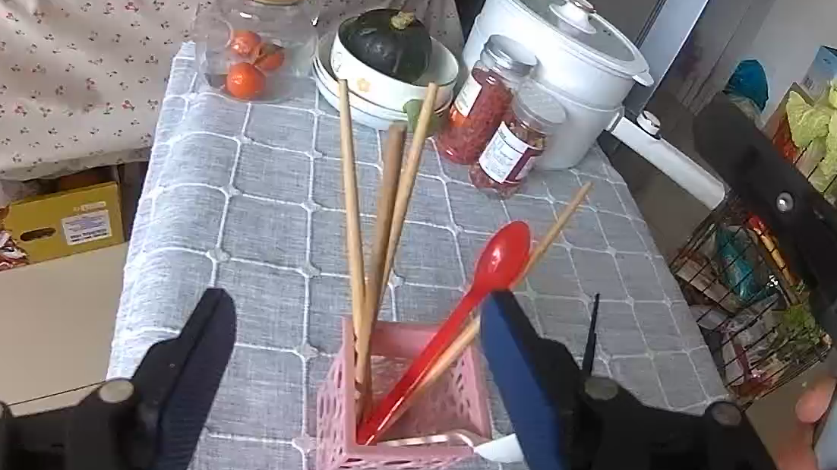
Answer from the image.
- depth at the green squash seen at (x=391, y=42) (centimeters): 49.0
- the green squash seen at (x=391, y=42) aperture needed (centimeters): 10.6
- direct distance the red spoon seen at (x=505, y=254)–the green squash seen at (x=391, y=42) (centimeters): 32.0
